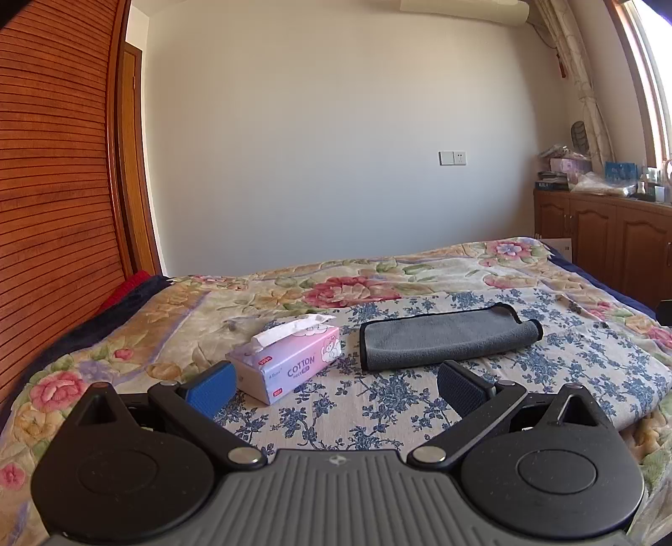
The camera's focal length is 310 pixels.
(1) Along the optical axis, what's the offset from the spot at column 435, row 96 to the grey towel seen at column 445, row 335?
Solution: -107 cm.
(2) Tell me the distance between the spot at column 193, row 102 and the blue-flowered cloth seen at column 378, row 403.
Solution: 205 cm.
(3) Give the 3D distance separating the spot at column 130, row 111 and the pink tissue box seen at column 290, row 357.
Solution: 206 cm.
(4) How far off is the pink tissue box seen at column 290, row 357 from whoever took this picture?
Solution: 41 cm.
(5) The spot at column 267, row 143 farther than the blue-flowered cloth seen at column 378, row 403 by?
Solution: 131 cm.
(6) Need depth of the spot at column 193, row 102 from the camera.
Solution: 158 cm.
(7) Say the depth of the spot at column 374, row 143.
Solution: 169 cm.
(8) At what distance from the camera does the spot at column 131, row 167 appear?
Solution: 153 cm.
